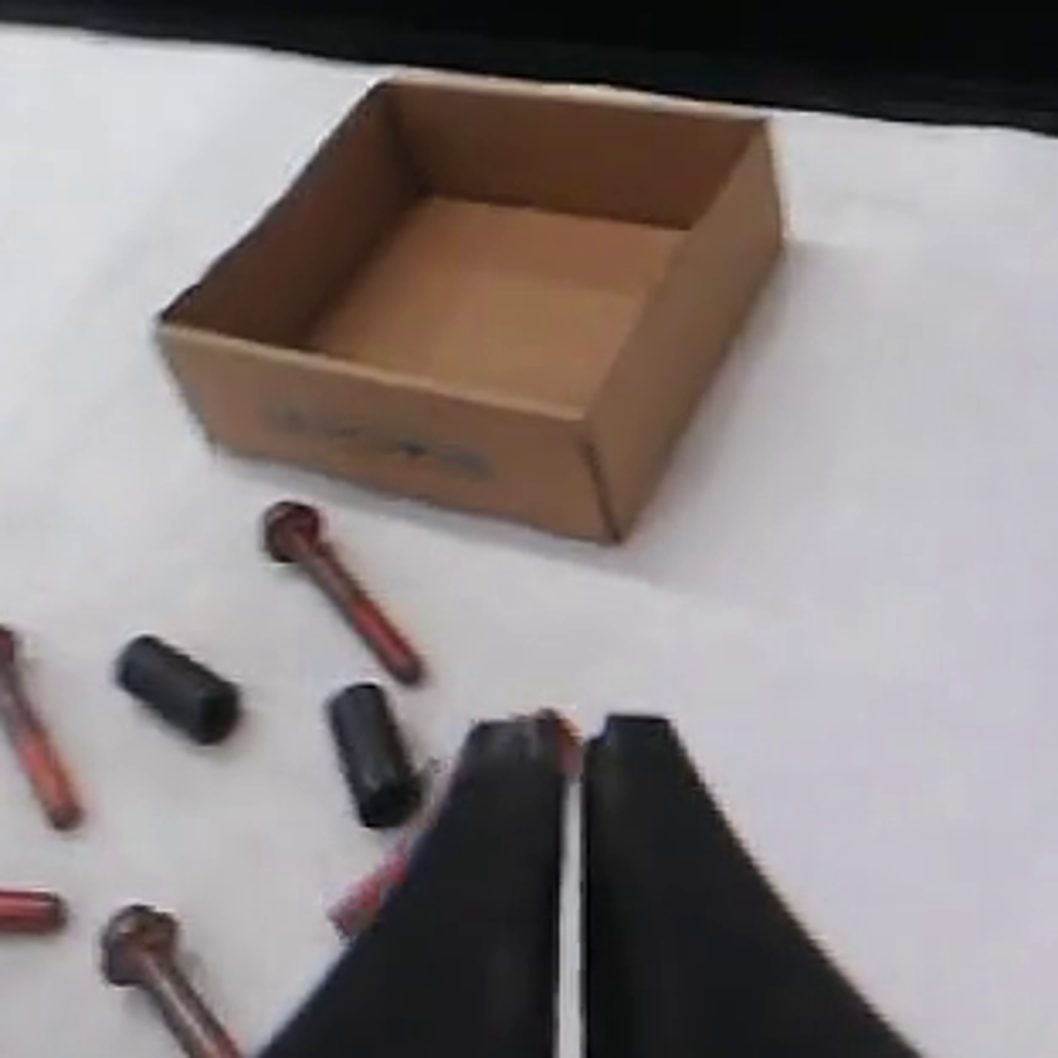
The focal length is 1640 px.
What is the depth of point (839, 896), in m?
0.36
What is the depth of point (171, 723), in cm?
44.1
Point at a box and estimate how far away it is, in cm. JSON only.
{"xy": [486, 310], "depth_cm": 53.5}
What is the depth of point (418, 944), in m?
0.08
